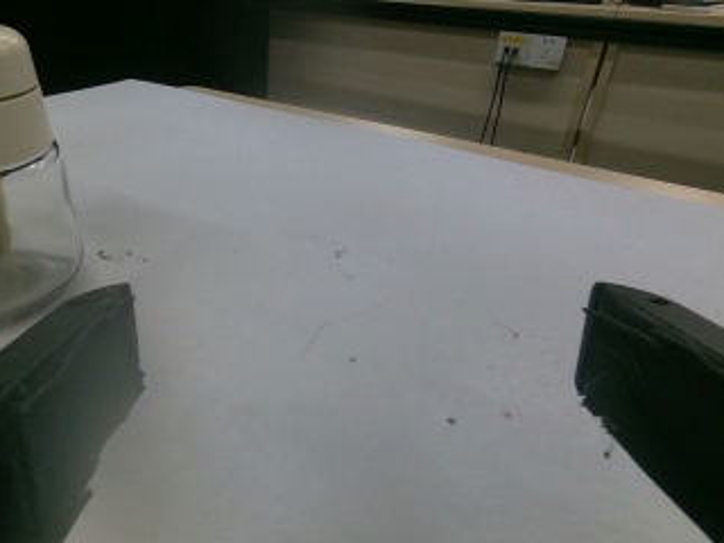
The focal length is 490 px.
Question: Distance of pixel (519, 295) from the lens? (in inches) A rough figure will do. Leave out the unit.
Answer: 10

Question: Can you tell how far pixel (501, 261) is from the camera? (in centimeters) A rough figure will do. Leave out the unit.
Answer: 29

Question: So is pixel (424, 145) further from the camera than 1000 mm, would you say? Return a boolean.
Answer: False

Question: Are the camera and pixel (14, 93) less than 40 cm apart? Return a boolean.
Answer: True

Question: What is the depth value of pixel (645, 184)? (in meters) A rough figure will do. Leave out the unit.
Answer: 0.46

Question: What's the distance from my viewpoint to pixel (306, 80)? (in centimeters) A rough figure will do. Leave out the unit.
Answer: 163

